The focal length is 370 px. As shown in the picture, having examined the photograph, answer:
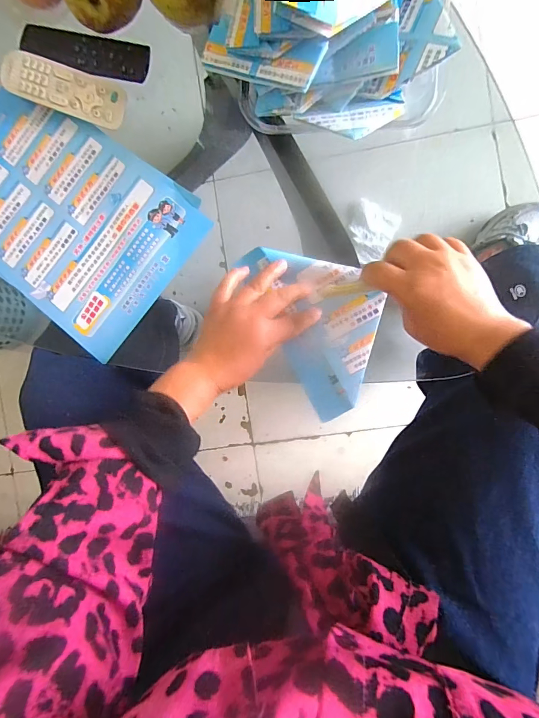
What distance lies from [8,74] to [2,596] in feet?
1.708

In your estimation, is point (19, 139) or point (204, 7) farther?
point (19, 139)

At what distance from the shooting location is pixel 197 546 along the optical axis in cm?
39.9

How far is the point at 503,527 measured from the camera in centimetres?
34.9

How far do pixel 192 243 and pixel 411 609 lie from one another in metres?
0.399

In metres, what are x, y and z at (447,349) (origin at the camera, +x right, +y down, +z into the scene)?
(0.148, -0.008, 0.305)

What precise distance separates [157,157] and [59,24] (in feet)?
1.464

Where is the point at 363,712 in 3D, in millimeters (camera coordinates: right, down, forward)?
(43, 163, 169)

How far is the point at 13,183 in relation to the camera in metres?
0.445

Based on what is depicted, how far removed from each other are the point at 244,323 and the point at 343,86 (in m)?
0.256

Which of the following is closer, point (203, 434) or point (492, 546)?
point (492, 546)

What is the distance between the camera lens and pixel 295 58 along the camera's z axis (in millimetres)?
336

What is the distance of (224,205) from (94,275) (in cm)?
48.2

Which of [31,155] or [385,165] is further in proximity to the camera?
[385,165]

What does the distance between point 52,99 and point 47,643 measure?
51.5cm

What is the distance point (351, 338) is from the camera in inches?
15.69

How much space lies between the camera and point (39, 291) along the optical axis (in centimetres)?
44.1

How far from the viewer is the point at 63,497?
0.871 feet

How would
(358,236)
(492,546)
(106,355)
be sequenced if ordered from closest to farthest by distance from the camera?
(492,546)
(106,355)
(358,236)

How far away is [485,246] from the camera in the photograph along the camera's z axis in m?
0.668

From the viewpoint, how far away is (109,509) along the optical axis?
26.5 cm

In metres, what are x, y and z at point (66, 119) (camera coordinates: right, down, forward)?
(-0.243, -0.286, 0.437)

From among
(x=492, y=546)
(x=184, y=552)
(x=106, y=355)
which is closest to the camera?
(x=492, y=546)
